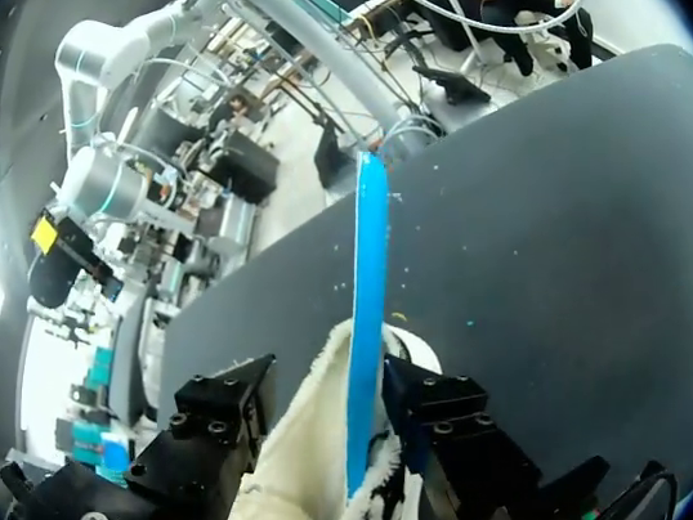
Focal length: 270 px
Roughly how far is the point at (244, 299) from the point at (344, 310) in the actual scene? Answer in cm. ~18.4 cm
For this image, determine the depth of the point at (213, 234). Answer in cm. About 176.9 cm from the camera.
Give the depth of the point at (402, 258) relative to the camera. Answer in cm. That's 22.0 cm.
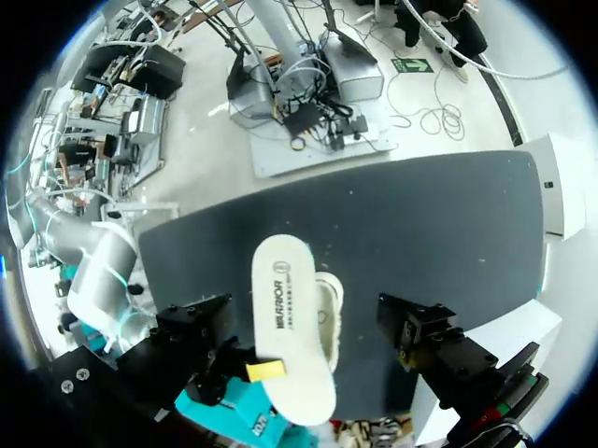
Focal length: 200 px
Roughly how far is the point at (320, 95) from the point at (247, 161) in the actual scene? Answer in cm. ~59.1 cm
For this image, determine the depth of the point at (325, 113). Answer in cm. About 90.6 cm from the camera.
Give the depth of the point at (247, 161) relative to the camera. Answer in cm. That's 114.5 cm.
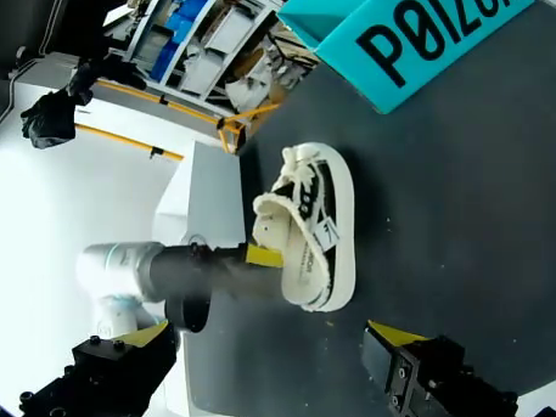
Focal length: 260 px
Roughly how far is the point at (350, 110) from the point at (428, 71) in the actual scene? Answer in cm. ~16.3 cm
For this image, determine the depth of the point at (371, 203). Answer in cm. About 33.4 cm from the camera.
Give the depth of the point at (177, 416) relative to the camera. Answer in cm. That's 110.7 cm.
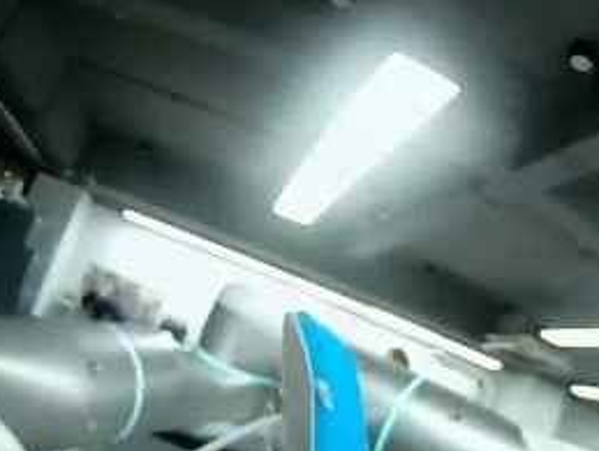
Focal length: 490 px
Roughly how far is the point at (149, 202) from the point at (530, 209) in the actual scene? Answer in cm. ~360.5 cm
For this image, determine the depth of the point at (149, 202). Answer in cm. About 491.7 cm from the camera.
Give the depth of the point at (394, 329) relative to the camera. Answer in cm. That's 498.6 cm.
